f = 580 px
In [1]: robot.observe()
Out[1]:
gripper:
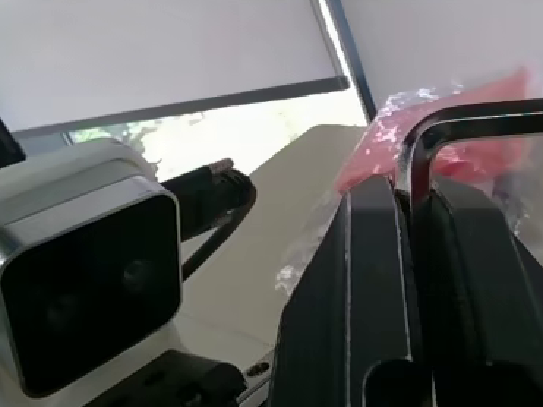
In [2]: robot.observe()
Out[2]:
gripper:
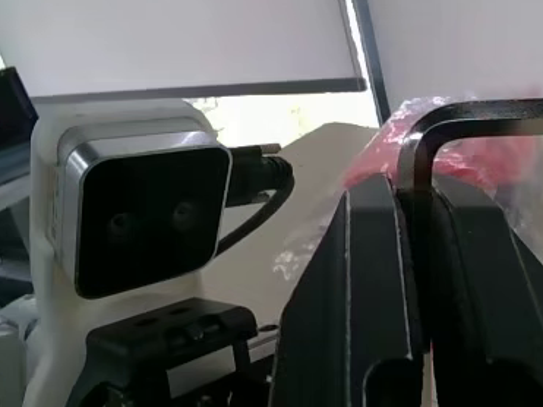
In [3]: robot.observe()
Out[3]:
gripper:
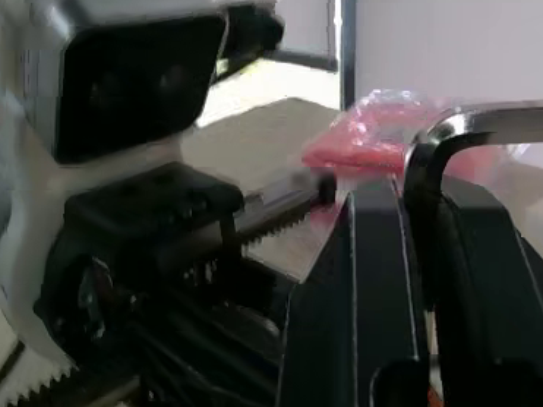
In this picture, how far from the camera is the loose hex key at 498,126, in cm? 8.3 centimeters.
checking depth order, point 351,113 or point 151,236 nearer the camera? Point 151,236.
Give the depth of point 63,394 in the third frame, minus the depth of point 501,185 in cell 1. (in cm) -32.2 centimeters.
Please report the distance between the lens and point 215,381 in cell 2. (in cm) 15.8 centimeters.
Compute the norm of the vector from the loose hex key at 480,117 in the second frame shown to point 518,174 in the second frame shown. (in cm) 45.0 centimeters.
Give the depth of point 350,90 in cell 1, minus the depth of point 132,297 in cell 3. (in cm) 87.8 centimeters.
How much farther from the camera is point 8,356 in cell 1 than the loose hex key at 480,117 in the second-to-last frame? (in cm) 4.6 centimeters.
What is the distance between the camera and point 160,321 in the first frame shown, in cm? 15.4 centimeters.
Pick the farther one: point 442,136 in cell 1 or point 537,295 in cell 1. Point 442,136 in cell 1.
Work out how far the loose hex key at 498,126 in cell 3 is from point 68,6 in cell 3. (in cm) 8.9 centimeters.
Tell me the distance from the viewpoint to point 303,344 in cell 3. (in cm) 6.4 centimeters.
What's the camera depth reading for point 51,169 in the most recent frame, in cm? 15.6 centimeters.
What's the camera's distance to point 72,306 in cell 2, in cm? 16.8 centimeters.
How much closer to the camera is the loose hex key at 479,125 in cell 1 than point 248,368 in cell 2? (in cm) 7.9 centimeters.
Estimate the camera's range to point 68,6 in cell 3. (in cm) 12.1 centimeters.
